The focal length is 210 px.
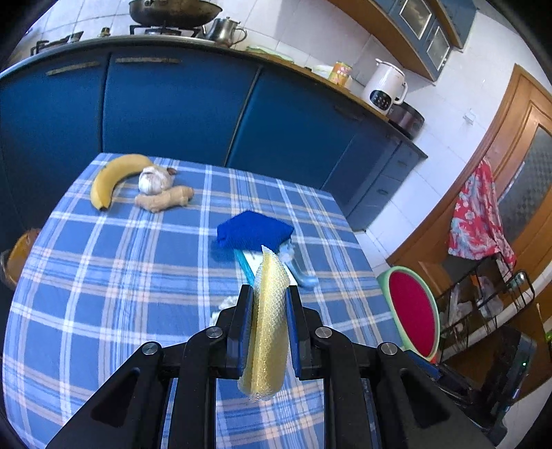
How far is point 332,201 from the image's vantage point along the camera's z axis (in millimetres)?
499

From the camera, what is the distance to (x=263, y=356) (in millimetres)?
86

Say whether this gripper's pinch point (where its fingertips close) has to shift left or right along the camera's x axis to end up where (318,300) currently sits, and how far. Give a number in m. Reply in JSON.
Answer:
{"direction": "right", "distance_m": 0.065}

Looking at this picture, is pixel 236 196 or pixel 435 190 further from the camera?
pixel 435 190

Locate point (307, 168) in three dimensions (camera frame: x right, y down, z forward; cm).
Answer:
(14.0, -25.9, 79.0)

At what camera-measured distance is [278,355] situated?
0.094 metres

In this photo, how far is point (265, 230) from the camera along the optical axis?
25.5 cm

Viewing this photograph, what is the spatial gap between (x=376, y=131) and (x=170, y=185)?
2.845ft

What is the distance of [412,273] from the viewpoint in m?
0.452

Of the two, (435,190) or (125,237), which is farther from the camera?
(435,190)

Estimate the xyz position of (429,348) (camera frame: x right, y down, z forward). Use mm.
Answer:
(378, 270, 351)

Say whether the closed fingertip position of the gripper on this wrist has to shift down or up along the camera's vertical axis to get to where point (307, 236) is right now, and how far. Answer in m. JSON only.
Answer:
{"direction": "up", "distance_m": 0.033}

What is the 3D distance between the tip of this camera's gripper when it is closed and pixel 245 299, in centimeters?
3.6

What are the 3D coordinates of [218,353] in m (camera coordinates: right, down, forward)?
(-0.019, 0.043, 0.068)

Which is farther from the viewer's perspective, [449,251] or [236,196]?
[449,251]

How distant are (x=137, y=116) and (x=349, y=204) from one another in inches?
43.19

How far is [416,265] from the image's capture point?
1.233 m

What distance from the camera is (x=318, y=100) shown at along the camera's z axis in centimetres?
56.2

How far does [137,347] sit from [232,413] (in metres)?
0.108

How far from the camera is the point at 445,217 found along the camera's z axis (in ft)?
3.352

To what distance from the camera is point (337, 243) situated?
380 mm

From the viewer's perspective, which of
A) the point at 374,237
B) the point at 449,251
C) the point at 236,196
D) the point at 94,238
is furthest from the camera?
the point at 374,237

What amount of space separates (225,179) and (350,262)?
0.276 meters

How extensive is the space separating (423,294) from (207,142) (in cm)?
72.4

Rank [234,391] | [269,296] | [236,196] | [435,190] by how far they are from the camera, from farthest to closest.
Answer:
[435,190] → [236,196] → [234,391] → [269,296]

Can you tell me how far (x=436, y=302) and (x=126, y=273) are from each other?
1584mm

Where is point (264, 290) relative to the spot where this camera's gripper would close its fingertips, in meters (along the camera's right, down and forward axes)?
(-0.003, -0.006, -0.020)
